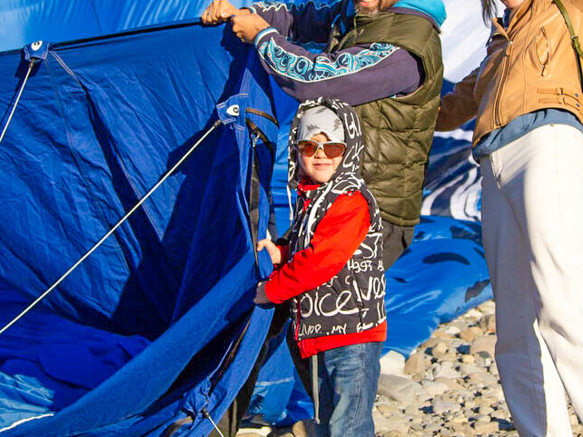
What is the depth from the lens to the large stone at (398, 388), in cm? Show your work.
Edges: (378, 381), (417, 394)
Real size across the view ≈ 19.3 cm
Size in pixels = √((417 - 378)² + (394 - 381)²) = 41 px
Focal length ≈ 1020 px
Distance from the camera = focal length · real size / size in pixels = 1020 · 19.3 / 41 = 480.1 cm
